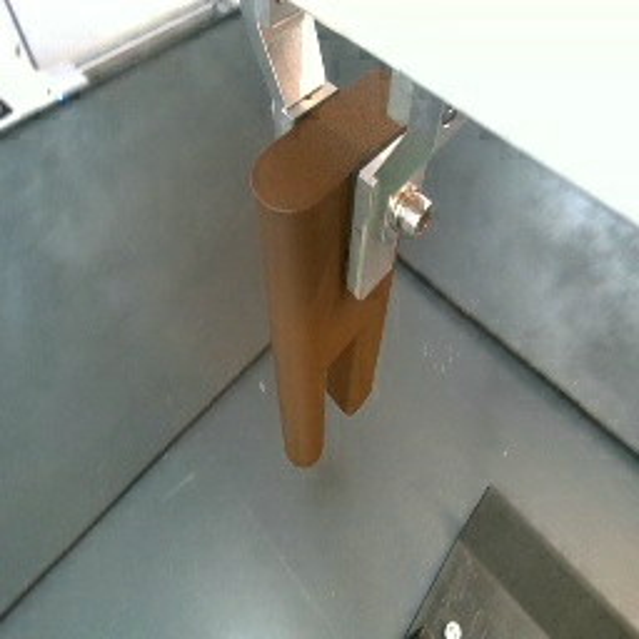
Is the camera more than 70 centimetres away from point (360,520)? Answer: no
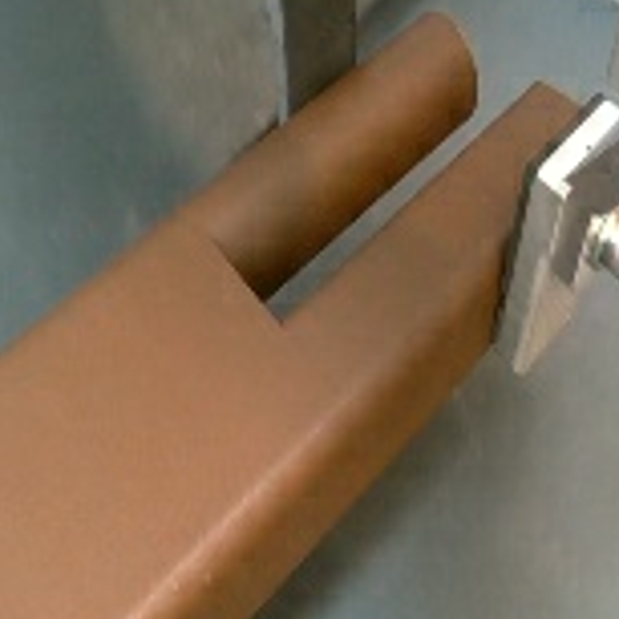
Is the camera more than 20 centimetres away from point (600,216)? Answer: no
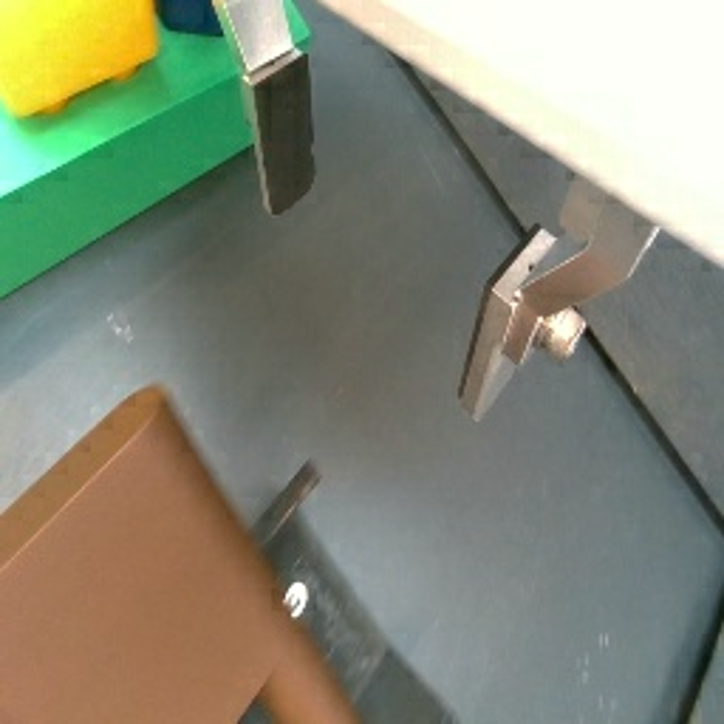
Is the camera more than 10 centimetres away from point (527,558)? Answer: yes
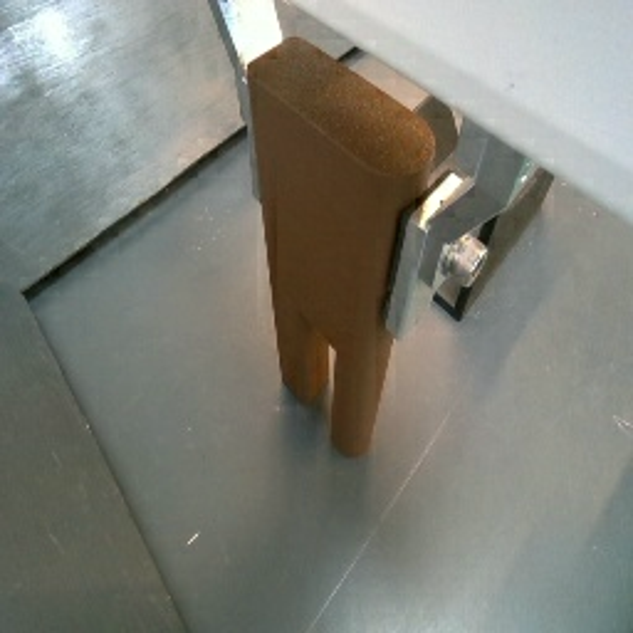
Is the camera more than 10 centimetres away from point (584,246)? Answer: yes
